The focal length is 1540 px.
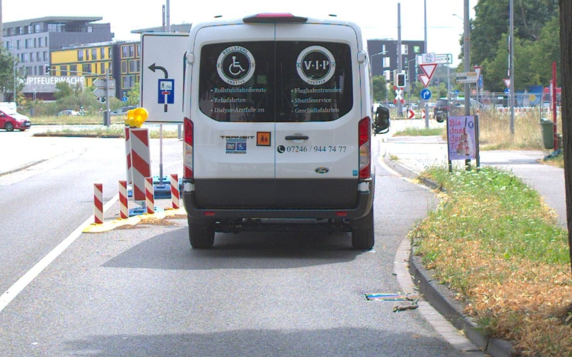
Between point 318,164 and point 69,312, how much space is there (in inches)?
172

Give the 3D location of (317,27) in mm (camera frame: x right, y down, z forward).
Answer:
(314, -1493, 15344)

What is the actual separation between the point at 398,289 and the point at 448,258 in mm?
811

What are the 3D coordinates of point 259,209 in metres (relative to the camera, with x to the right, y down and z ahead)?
(-0.26, 0.30, 15.24)

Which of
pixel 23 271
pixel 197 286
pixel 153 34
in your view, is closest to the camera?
pixel 197 286

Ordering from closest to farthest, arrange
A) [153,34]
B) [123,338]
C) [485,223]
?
1. [123,338]
2. [485,223]
3. [153,34]

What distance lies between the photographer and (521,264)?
44.7 ft

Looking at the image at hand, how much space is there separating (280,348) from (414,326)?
1539mm

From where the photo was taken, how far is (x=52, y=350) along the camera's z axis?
31.9 ft

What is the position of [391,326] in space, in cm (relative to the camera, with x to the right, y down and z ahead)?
(75, 104, 1101)

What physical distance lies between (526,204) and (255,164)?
701 centimetres

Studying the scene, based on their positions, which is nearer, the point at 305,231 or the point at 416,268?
the point at 416,268

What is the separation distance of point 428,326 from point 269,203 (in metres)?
4.41

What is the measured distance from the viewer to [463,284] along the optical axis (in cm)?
1254

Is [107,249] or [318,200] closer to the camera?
[318,200]

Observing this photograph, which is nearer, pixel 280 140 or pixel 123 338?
pixel 123 338

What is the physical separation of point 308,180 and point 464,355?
18.7 feet

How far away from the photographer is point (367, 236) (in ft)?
52.5

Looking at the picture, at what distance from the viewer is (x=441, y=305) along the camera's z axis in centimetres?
1245

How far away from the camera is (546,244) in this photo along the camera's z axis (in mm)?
15437

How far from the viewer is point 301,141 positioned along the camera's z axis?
50.2 feet

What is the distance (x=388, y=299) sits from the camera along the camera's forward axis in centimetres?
1287

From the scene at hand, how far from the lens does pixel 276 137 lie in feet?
50.2
